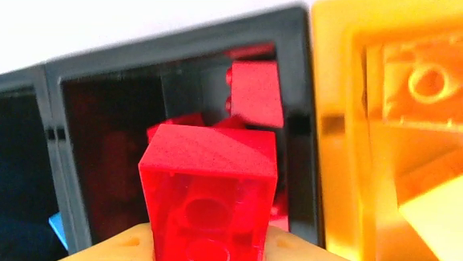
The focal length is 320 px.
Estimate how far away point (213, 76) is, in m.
0.189
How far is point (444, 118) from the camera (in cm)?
11.1
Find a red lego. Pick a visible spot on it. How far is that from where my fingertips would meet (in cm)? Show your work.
Where the fingertips would meet: pixel (209, 243), depth ≈ 9.4 cm
Red lego: pixel (209, 178), depth ≈ 7.0 cm
Ahead = object depth − fingertip depth = 7.0 − 9.4 = -2.4 cm
Right of the fingertips ≈ 0.0 cm
Down from the fingertips ≈ -2.3 cm
Distance = √(ahead² + right² + down²) = √((-2.4)² + 0.0² + (-2.3)²) = 3.3 cm
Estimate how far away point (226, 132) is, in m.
0.082
